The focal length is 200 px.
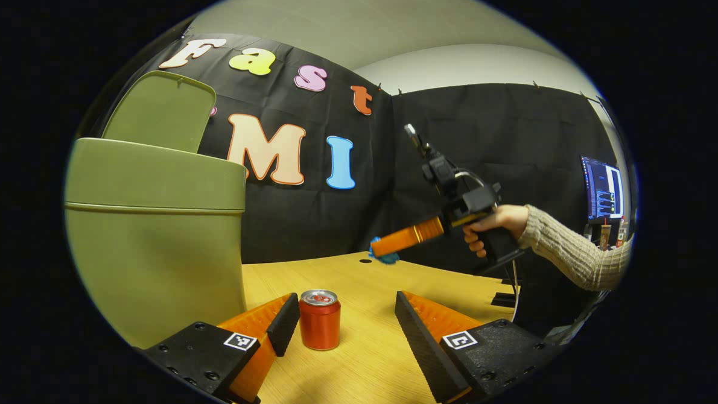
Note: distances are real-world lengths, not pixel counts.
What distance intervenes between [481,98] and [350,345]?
1427 millimetres

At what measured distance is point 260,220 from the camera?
649 mm

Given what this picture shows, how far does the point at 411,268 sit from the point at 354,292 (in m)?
0.308

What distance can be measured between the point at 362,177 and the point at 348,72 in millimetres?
848

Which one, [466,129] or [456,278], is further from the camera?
[466,129]

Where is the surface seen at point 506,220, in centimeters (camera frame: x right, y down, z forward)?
(21.0, 2.8, 21.4)

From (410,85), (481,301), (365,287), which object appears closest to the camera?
(481,301)

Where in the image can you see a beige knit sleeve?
[572,251]

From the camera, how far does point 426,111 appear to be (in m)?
1.117

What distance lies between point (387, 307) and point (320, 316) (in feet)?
0.818

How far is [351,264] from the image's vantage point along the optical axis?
2.469 feet

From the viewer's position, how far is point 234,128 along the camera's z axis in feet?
1.827

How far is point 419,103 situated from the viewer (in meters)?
1.158

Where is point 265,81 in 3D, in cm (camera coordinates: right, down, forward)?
(-41.1, -63.2, 63.6)

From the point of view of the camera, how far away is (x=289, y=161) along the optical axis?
28.70 inches

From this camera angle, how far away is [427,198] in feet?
3.452

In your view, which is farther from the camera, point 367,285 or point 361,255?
point 361,255

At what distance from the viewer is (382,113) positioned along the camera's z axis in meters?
1.211
